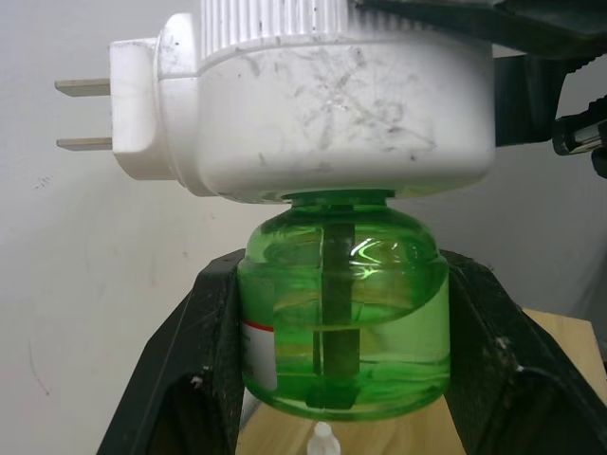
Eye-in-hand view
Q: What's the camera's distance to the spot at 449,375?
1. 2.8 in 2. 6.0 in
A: 1. 2.8 in
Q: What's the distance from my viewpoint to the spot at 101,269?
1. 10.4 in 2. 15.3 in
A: 1. 10.4 in
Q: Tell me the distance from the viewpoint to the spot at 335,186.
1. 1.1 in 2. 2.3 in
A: 2. 2.3 in
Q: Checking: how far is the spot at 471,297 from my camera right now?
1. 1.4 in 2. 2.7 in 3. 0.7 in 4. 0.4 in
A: 2. 2.7 in
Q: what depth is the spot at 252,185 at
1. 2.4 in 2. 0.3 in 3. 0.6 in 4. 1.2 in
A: 1. 2.4 in
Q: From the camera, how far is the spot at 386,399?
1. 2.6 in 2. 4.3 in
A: 1. 2.6 in
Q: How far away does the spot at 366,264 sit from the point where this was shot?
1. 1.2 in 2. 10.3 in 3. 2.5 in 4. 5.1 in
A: 3. 2.5 in
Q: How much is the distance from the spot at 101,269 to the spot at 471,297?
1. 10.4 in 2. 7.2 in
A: 1. 10.4 in
